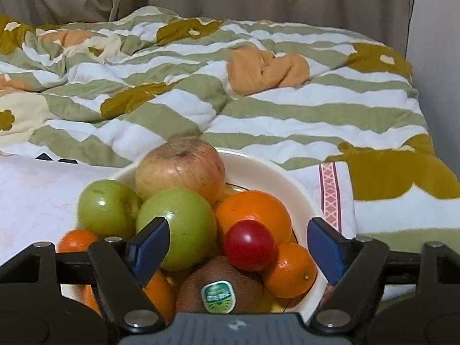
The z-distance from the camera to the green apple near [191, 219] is 199 millimetres.
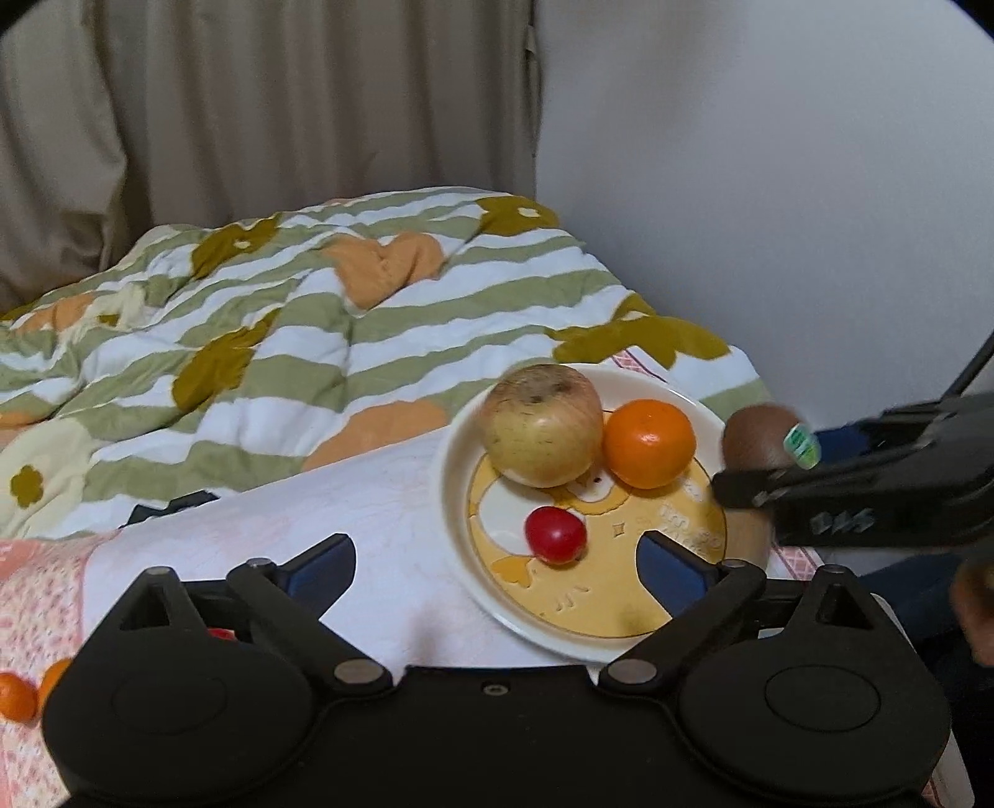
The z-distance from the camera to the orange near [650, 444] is 262 millimetres.
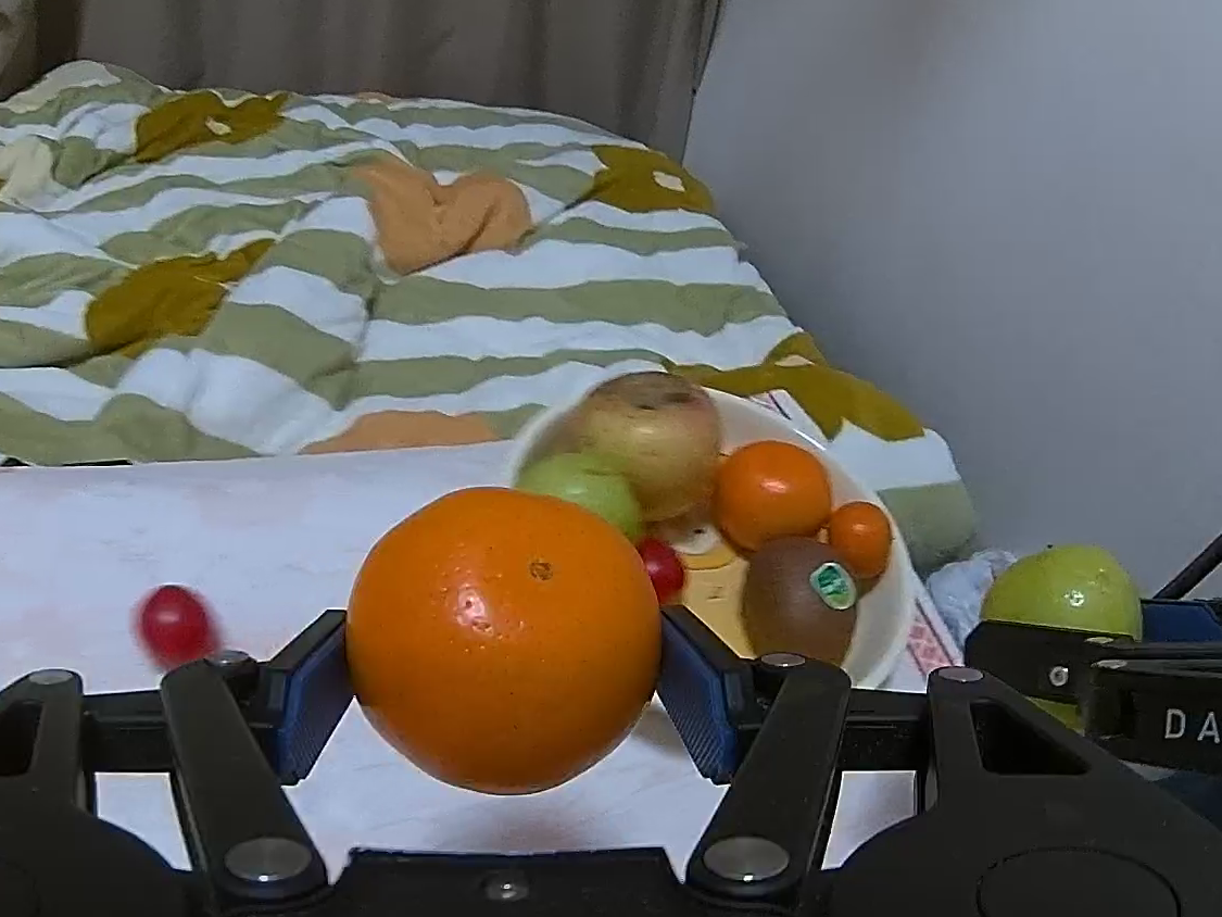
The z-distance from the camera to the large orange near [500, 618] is 124 millimetres.
